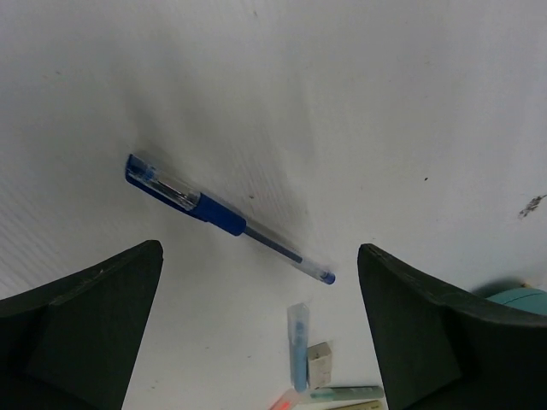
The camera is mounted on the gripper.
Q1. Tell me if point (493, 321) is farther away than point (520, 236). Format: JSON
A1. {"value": false}

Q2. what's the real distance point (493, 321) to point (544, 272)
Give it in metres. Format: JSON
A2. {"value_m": 0.349}

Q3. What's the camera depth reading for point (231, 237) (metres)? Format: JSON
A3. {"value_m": 0.182}

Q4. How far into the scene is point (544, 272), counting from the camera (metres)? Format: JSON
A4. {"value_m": 0.325}

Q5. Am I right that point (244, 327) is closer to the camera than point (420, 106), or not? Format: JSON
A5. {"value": false}

